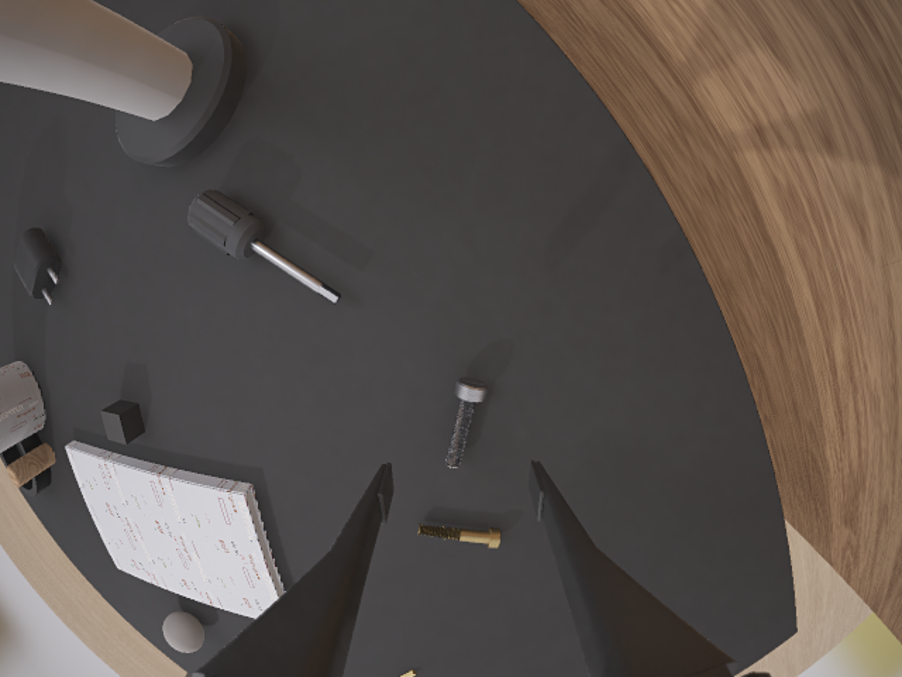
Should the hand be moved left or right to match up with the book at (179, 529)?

My answer: left.

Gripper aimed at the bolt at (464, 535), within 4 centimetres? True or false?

false

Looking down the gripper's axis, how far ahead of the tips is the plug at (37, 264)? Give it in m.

Around 0.038 metres forward.

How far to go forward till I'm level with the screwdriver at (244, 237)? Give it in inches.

About 1.5 inches, forward only.

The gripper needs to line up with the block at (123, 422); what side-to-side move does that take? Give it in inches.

Probably 8.6 inches to the left.

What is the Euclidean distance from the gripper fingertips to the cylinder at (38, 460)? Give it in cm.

39.0 centimetres in a straight line.

